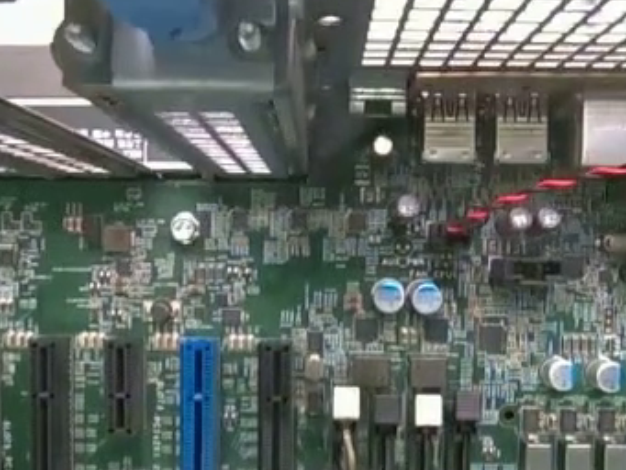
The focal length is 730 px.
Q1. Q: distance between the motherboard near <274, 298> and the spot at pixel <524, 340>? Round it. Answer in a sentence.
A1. As the crow flies, the motherboard near <274, 298> to the spot at pixel <524, 340> is 3 in.

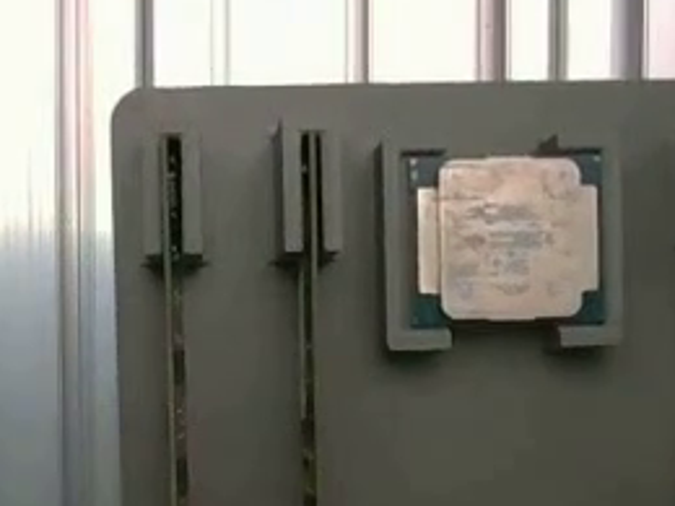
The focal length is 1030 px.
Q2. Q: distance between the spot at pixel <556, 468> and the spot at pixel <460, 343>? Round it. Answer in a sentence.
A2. As the crow flies, the spot at pixel <556, 468> to the spot at pixel <460, 343> is 2 in.

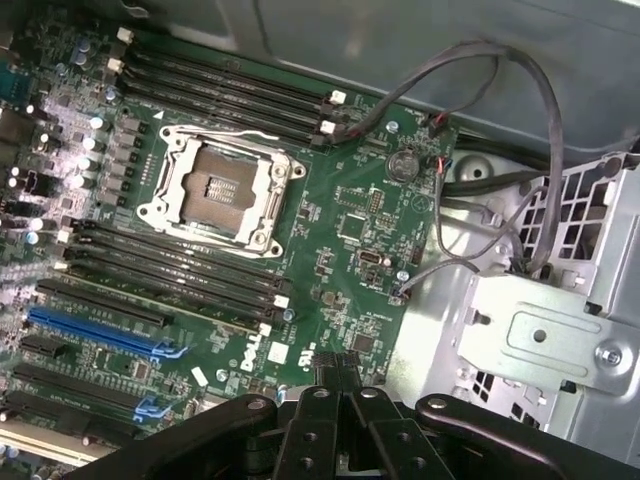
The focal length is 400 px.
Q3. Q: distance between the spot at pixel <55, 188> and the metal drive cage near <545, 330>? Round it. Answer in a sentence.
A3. As the crow flies, the spot at pixel <55, 188> to the metal drive cage near <545, 330> is 12 in.

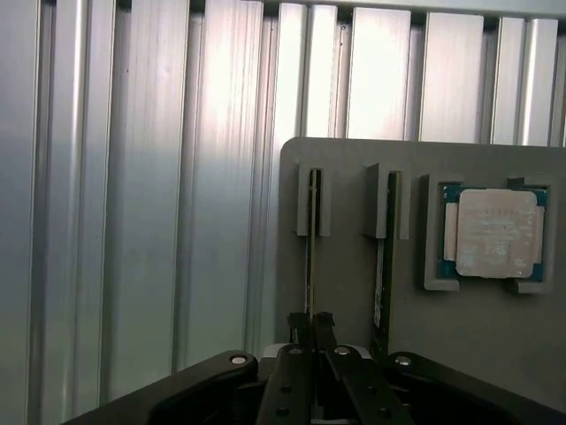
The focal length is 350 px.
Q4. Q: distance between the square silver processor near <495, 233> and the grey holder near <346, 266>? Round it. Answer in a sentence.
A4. As the crow flies, the square silver processor near <495, 233> to the grey holder near <346, 266> is 3 in.

